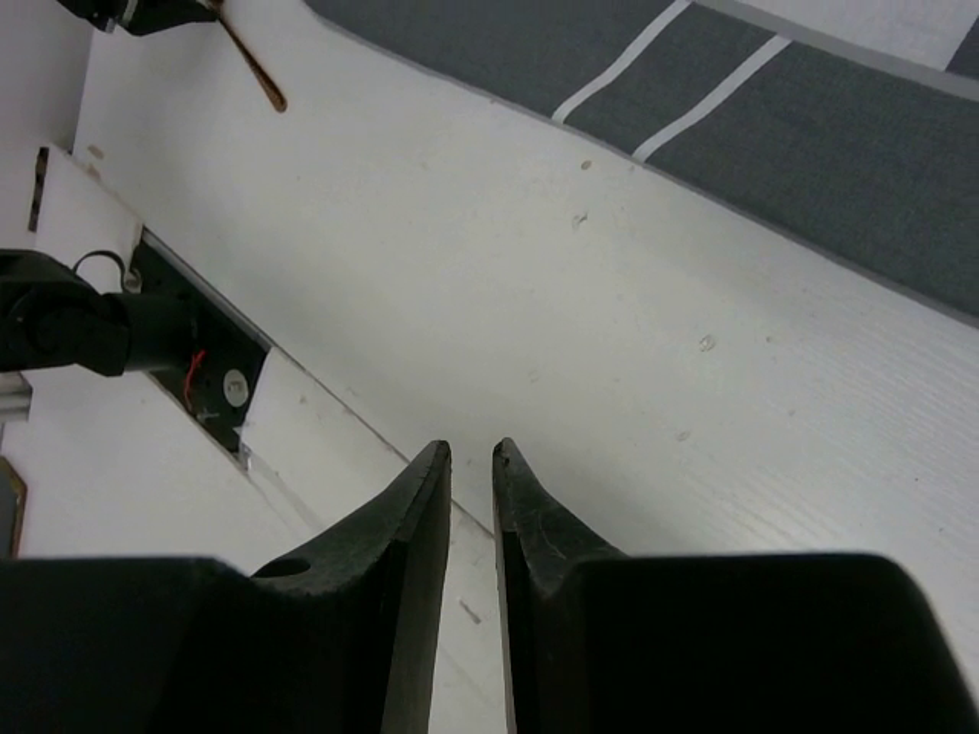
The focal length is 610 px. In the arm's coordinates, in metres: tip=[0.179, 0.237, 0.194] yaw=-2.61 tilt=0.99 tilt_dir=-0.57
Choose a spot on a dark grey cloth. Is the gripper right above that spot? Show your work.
Dark grey cloth: pixel (837, 152)
Going straight down, the gripper lands at: (681, 400)
Gap right in the picture ≈ 0.067 m
Gap up in the picture ≈ 0.103 m
Picture right, in the arm's axes = (cos(yaw), sin(yaw)) = (cos(-2.61), sin(-2.61)) = (-0.862, -0.507)
Picture up, in the arm's axes = (-sin(yaw), cos(yaw)) = (0.507, -0.862)
Move = gap right × picture right + gap up × picture up = 0.067 × (-0.862, -0.507) + 0.103 × (0.507, -0.862) = (-0.006, -0.123) m
Target = tip + move = (0.179, 0.237) + (-0.006, -0.123) = (0.173, 0.114) m
Length of the move = √((-0.006)² + (-0.123)²) = 0.123 m
Lined up (within 0.02 m)? 0.123 ≥ 0.02, so no
